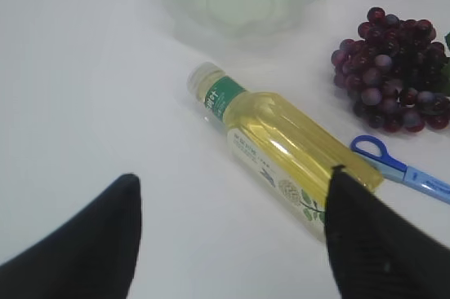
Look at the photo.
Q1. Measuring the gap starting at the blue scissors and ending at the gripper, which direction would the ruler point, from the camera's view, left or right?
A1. left

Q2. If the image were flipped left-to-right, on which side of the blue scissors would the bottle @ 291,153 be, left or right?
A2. right

